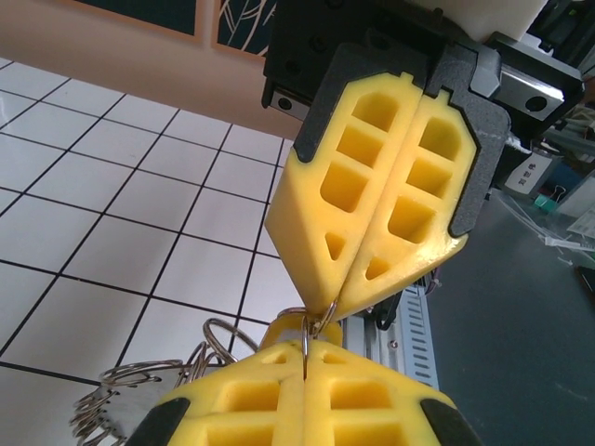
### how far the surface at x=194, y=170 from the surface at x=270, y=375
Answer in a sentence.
The distance separating the surface at x=194, y=170 and the surface at x=270, y=375 is roughly 53.3 centimeters.

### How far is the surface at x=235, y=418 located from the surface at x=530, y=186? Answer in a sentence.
As the crow flies, the surface at x=235, y=418 to the surface at x=530, y=186 is 82.3 centimeters.

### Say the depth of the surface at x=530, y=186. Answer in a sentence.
The estimated depth of the surface at x=530, y=186 from the camera is 72.3 centimeters.

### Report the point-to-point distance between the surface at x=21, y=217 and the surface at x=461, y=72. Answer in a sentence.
The Euclidean distance from the surface at x=21, y=217 to the surface at x=461, y=72 measures 50.0 centimeters.

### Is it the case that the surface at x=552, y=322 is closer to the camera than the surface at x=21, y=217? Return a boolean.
False

